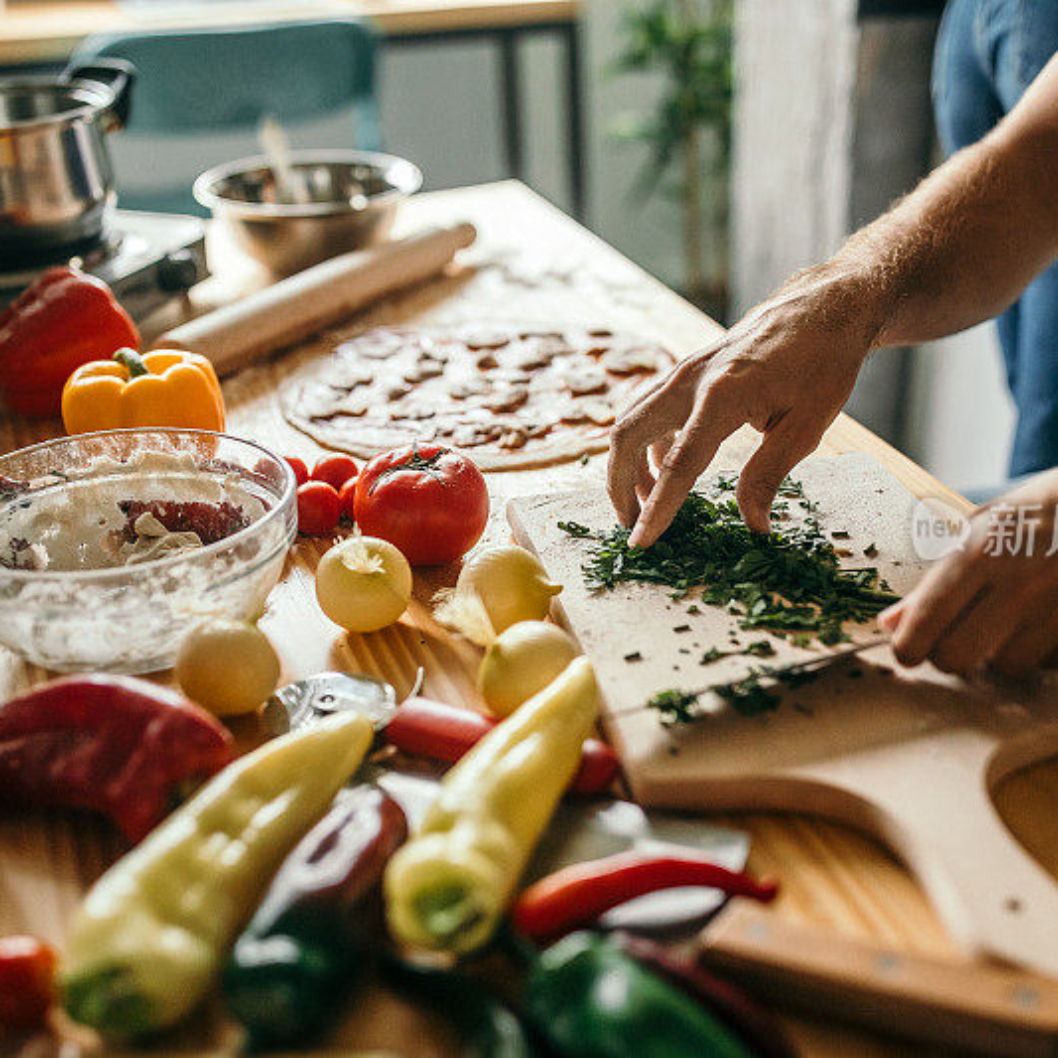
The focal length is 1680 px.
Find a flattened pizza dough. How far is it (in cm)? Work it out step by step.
Pixel: (477, 390)
Edge pixels: (282, 401), (671, 366)
Apparent span = sqrt((671 - 282)^2 + (401 - 366)^2) = 391 px
Actual span ≈ 29.1 cm
Distance = focal length * actual span / apparent span = 1680 * 29.1 / 391 = 125.0 cm
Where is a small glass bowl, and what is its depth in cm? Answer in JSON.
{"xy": [116, 592], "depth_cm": 84.2}
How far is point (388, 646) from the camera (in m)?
0.922
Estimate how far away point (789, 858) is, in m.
0.768
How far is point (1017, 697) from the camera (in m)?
0.830
